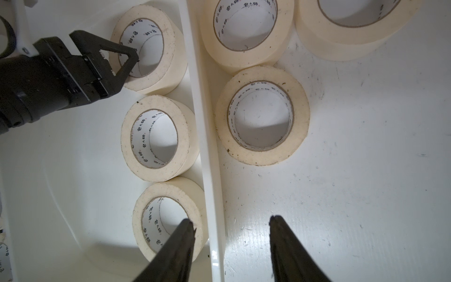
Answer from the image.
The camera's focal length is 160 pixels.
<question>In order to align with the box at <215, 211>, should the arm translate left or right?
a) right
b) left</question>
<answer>b)</answer>
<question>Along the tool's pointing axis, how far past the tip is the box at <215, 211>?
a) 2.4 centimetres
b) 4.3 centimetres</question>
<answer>b)</answer>
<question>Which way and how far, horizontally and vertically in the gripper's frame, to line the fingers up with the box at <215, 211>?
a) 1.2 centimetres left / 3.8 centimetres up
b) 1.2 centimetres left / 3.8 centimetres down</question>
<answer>b)</answer>
